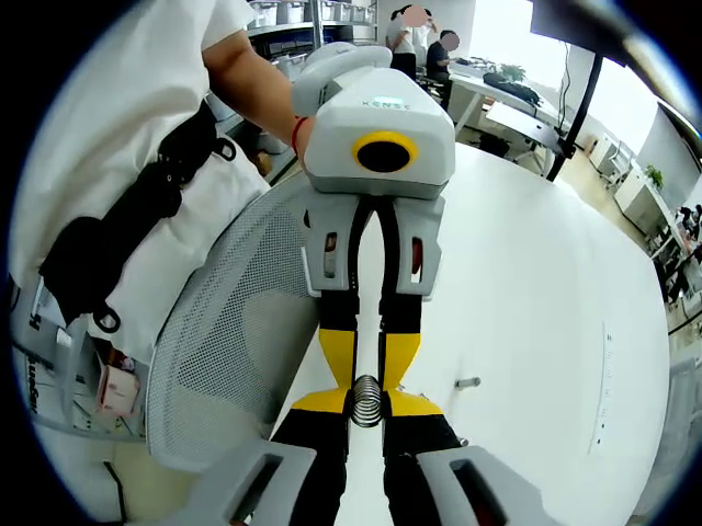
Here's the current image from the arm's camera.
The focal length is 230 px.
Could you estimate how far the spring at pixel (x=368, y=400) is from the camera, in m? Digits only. 0.105
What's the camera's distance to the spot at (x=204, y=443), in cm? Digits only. 18.2
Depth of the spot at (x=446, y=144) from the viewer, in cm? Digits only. 7.7
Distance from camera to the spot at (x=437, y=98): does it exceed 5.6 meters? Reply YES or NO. NO
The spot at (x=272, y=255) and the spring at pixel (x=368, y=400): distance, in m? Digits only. 0.257
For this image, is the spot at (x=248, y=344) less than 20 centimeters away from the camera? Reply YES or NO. NO
